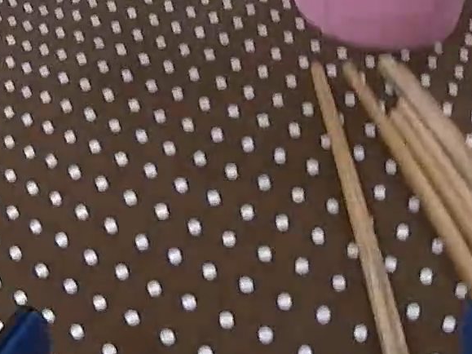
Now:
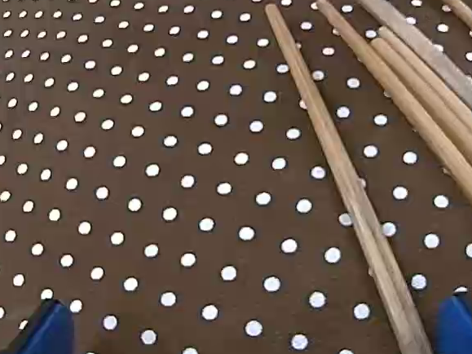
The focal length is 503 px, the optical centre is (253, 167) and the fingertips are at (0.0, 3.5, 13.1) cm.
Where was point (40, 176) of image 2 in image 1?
[48, 197]
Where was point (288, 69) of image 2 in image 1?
[299, 130]
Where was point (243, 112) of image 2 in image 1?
[251, 164]
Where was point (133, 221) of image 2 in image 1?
[138, 256]
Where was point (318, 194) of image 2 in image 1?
[316, 256]
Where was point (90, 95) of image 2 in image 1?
[105, 125]
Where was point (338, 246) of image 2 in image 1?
[329, 308]
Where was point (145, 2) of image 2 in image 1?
[166, 39]
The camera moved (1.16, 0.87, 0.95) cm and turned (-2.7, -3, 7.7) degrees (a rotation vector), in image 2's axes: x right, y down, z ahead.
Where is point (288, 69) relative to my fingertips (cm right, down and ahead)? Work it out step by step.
In image 1: (299, 130)
Lens distortion: small
Corrected for the turn = (299, 130) rotated by (2.7, 3, -7.7) degrees = (319, 98)
Disparity in x = 319 - 288 = 31 px
Pixels from centre = 319 - 253 = 66 px
Depth = (focal length * move right - pixels from centre * move ahead) / disparity = (503 * 1.16 - 66 * 0.95) / 31 = (583.48 - 62.7) / 31 = 520.78 / 31 = 16.8 cm
Right of the camera = (x - centre x) * depth / focal length = (288 - 253) * 16.8 / 503 = 1.2 cm
Down from the camera = (y - centre y) * depth / focal length = (69 - 167) * 16.8 / 503 = -3.3 cm
Offset = (right, down, depth) - fingertips = (1.2, -3.3, 16.8) - (0.0, 3.5, 13.1) = (1.2, -6.8, 3.7) cm
Between the fingers? no
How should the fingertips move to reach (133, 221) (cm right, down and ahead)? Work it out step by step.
In image 1: (138, 256)
Lens distortion: small
Corrected for the turn = (138, 256) rotated by (2.7, 3, -7.7) degrees = (177, 244)
Disparity in x = 177 - 133 = 44 px
Pixels from centre = 177 - 253 = -76 px
Depth = (focal length * move right - pixels from centre * move ahead) / disparity = (503 * 1.16 - (-76) * 0.95) / 44 = (583.48 - (-72.2)) / 44 = 655.68 / 44 = 14.9 cm
Right of the camera = (x - centre x) * depth / focal length = (133 - 253) * 14.9 / 503 = -3.6 cm
Down from the camera = (y - centre y) * depth / focal length = (221 - 167) * 14.9 / 503 = 1.6 cm
Offset = (right, down, depth) - fingertips = (-3.6, 1.6, 14.9) - (0.0, 3.5, 13.1) = (-3.6, -1.9, 1.8) cm
Between the fingers? no
